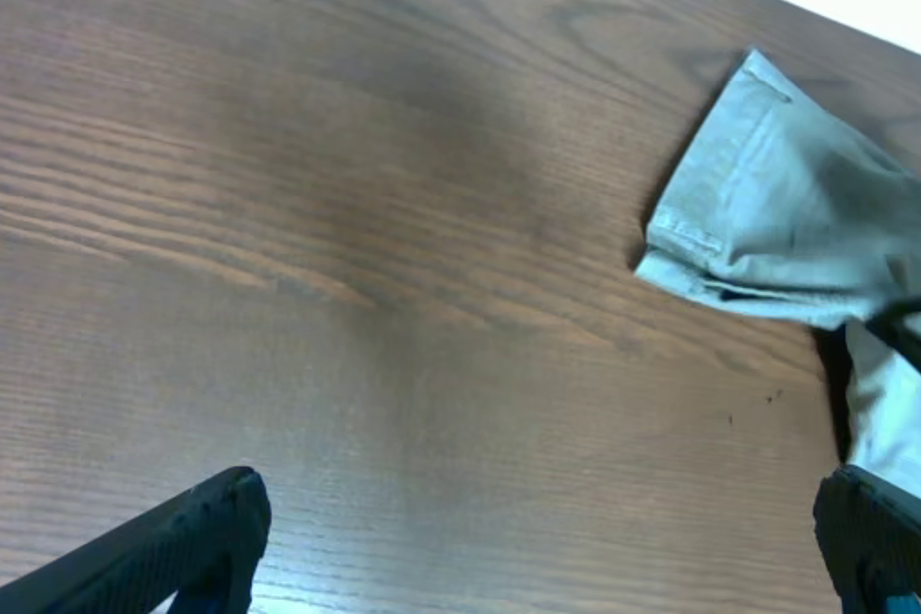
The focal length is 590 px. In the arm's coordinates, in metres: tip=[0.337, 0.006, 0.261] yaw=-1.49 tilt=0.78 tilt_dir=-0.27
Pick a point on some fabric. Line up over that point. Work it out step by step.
Fabric: pixel (799, 233)
Where the gripper would land: (391, 461)
Gap right in the picture ≈ 0.309 m
Gap up in the picture ≈ 0.180 m
Picture right, in the arm's axes = (cos(yaw), sin(yaw)) = (cos(-1.49), sin(-1.49)) = (0.081, -0.997)
Picture up, in the arm's axes = (-sin(yaw), cos(yaw)) = (0.997, 0.081)
Move = gap right × picture right + gap up × picture up = 0.309 × (0.081, -0.997) + 0.180 × (0.997, 0.081) = (0.204, -0.293) m
Target = tip + move = (0.337, 0.006) + (0.204, -0.293) = (0.541, -0.287) m
Distance to move = √(0.204² + (-0.293)²) = 0.357 m
Lined up already (within 0.02 m)? 0.357 ≥ 0.02, so no
